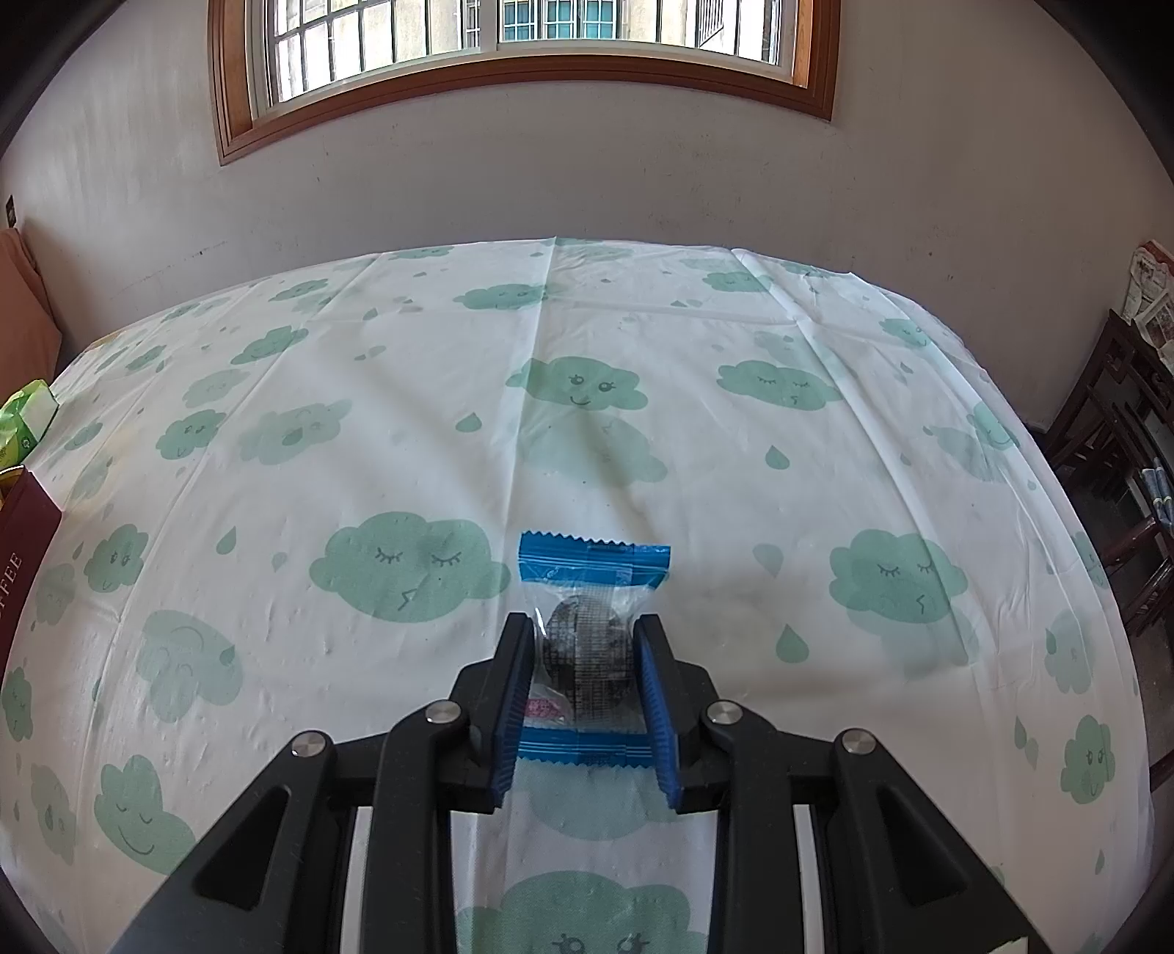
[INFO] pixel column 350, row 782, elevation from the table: 5.0 centimetres
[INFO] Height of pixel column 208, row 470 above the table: 0.0 centimetres
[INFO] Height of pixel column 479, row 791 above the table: 5.0 centimetres
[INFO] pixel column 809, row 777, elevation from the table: 5.1 centimetres
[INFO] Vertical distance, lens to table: 12.5 centimetres
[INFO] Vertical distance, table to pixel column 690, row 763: 4.8 centimetres
